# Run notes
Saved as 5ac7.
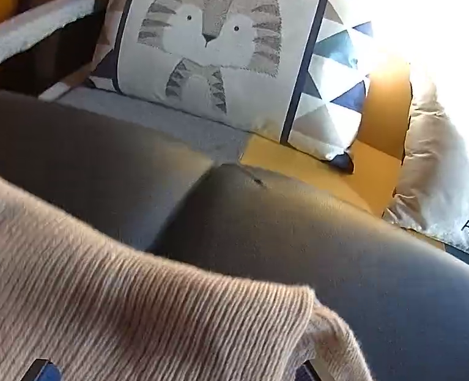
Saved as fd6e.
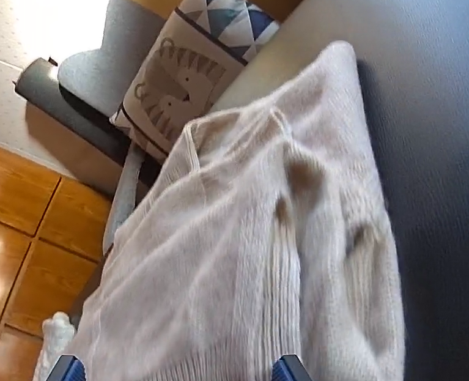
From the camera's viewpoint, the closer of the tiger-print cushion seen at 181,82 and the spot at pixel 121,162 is the tiger-print cushion seen at 181,82.
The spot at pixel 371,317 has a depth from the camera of 12 centimetres.
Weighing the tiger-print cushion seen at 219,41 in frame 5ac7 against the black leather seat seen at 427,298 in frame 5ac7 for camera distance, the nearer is the black leather seat.
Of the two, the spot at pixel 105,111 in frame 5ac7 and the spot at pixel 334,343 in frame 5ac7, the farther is the spot at pixel 105,111 in frame 5ac7.
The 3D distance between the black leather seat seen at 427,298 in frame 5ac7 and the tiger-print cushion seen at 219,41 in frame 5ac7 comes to 51 centimetres.
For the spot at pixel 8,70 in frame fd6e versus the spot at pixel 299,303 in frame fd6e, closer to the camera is the spot at pixel 299,303 in frame fd6e.
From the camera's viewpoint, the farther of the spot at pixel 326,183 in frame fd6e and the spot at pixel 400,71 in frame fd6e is the spot at pixel 400,71 in frame fd6e.
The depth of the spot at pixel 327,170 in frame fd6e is 16 centimetres.
